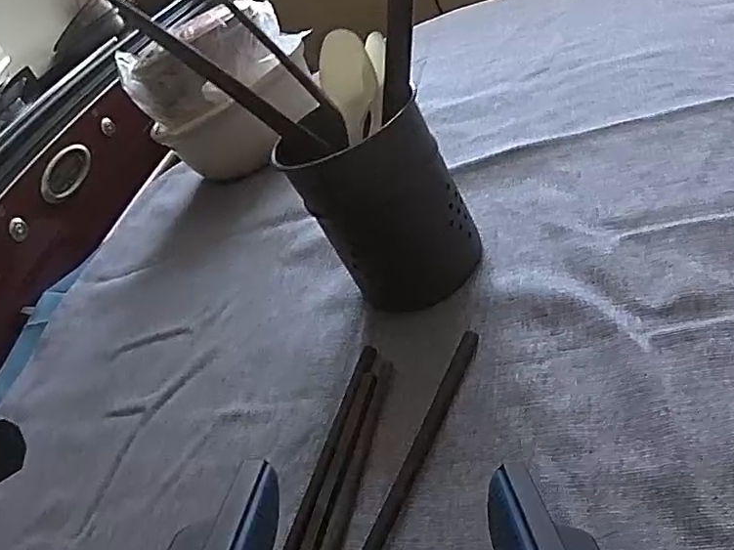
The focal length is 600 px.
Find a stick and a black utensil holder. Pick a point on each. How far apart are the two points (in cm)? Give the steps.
Stick: at (368, 353), depth ≈ 31.0 cm
Black utensil holder: at (385, 198), depth ≈ 27.7 cm
Gap in the image plane ≈ 7.4 cm
Depth gap = 31.0 - 27.7 = 3.3 cm
Distance = √(gap in the image plane² + depth gap²) = √(7.4² + 3.3²) = 8.1 cm
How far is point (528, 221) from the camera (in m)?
0.331
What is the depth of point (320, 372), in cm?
32.2
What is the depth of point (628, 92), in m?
0.379
